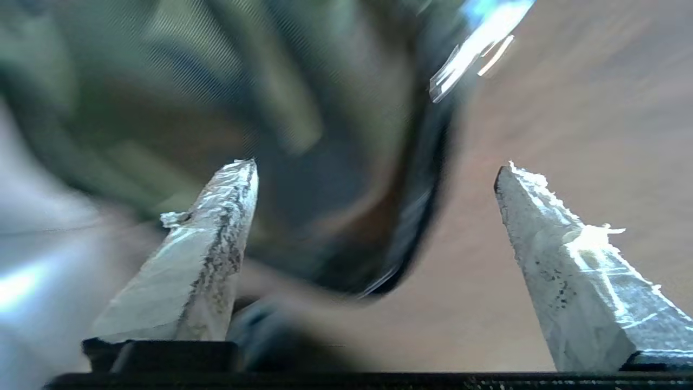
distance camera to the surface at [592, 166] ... 0.293 m
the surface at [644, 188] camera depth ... 0.286 m
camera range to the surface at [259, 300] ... 0.556 m
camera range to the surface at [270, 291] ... 0.559 m
